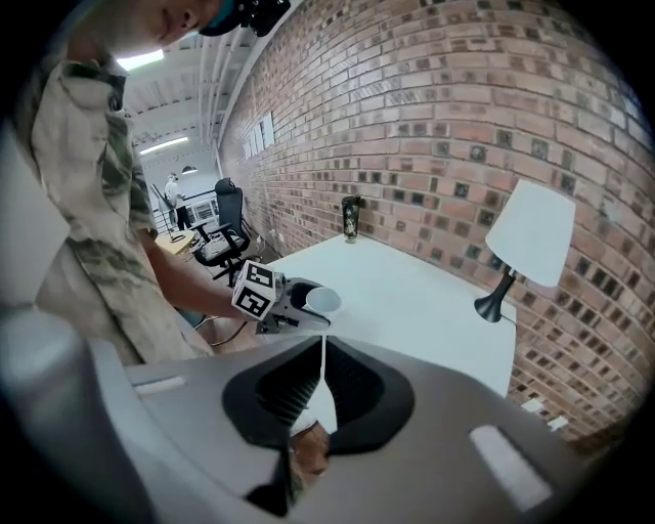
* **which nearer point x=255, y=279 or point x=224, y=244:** point x=255, y=279
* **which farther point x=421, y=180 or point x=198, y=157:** point x=198, y=157
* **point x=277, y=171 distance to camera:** 1237 mm
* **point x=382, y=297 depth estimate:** 430 mm
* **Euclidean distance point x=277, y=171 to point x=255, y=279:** 1327 mm
